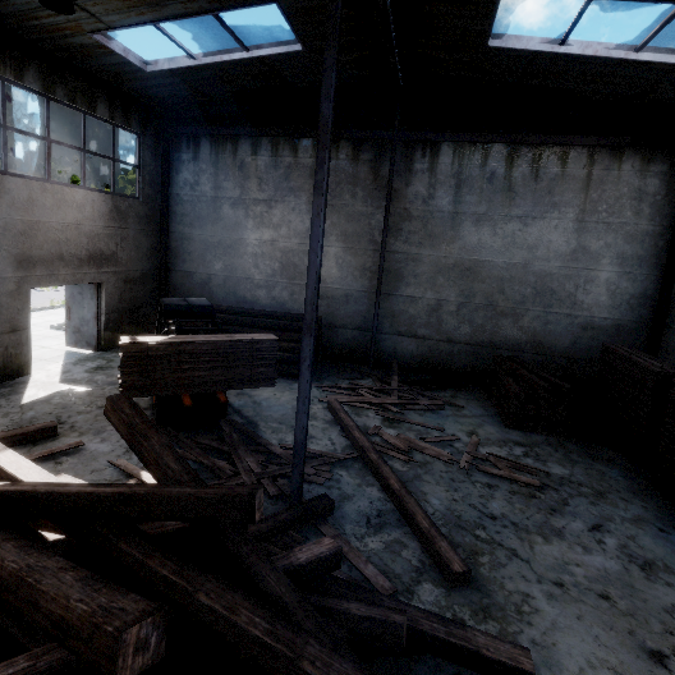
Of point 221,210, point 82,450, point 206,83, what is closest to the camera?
point 82,450

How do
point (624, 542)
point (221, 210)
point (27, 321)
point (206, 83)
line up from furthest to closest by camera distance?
1. point (221, 210)
2. point (206, 83)
3. point (27, 321)
4. point (624, 542)

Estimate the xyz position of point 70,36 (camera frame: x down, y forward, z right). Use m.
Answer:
(-6.79, 8.63, -6.01)

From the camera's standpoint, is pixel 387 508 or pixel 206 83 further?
pixel 206 83

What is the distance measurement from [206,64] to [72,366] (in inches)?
349

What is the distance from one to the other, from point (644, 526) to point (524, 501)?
5.75 ft

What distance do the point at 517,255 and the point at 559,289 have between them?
157cm

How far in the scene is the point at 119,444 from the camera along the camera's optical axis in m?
7.50

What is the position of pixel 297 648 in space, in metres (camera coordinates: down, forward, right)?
(2.01, 2.80, -0.26)

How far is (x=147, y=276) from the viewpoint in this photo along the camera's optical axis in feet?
46.1

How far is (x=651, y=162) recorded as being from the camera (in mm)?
10982

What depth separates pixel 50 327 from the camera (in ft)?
49.7

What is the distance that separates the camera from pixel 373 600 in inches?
165

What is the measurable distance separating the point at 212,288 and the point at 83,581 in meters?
12.8

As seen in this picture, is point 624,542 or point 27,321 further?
point 27,321

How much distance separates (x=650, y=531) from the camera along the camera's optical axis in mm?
6609

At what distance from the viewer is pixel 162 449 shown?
4149 millimetres

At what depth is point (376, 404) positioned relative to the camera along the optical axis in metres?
10.6

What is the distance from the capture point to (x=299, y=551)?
4.15 metres

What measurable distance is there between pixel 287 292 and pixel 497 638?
11255 millimetres

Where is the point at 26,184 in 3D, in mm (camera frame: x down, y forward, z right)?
(-3630, 9290, -7371)

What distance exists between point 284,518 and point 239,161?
1166 cm

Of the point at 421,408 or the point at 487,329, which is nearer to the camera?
the point at 421,408
